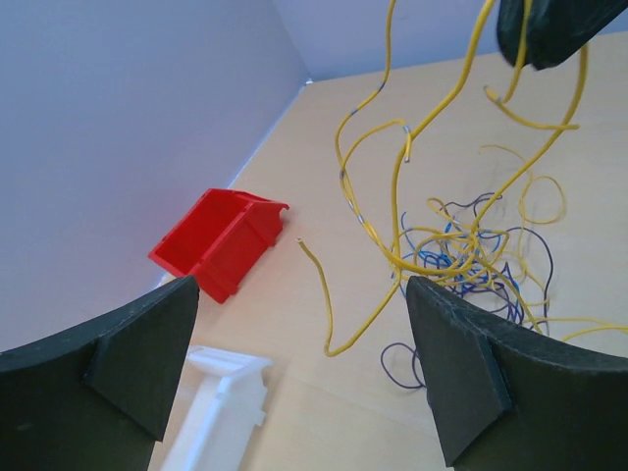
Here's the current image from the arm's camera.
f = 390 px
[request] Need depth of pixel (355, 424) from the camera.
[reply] It's roughly 36.0 cm from the lens.
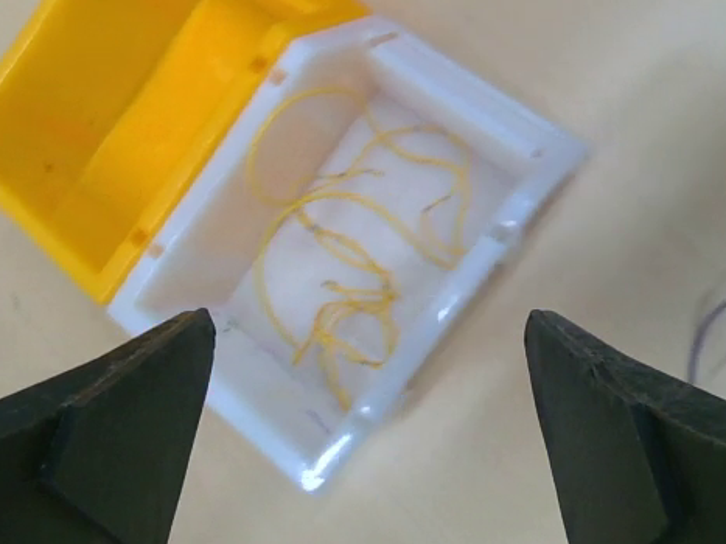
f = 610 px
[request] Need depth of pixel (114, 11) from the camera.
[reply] It's roughly 30.7 cm from the lens.
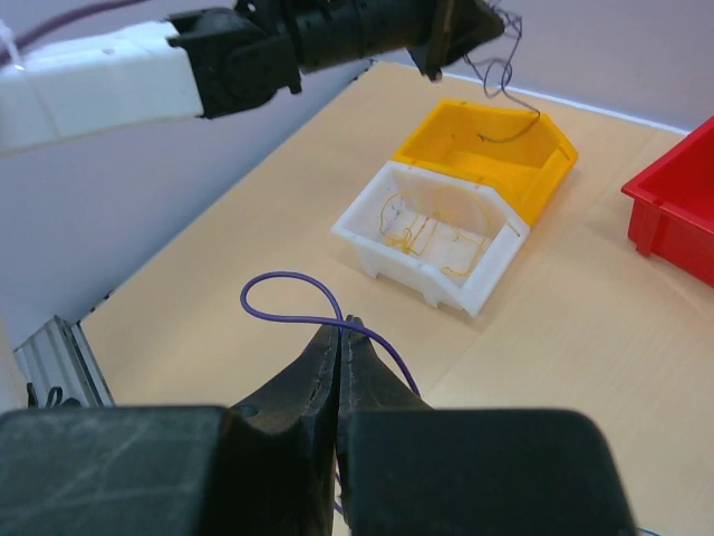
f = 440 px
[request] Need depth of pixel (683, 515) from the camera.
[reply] It's roughly 32.0 cm from the lens.
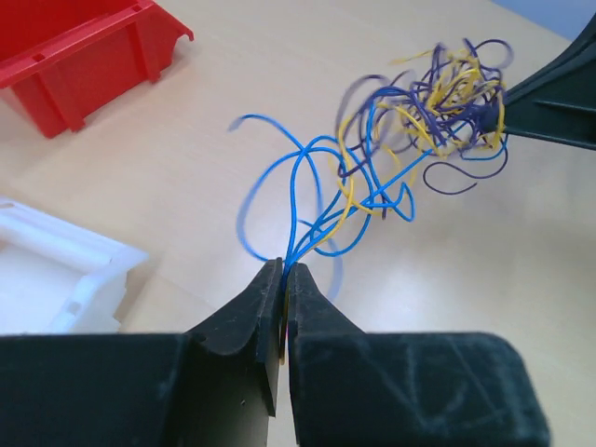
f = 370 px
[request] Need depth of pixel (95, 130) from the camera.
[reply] It's roughly 33.4 cm from the lens.
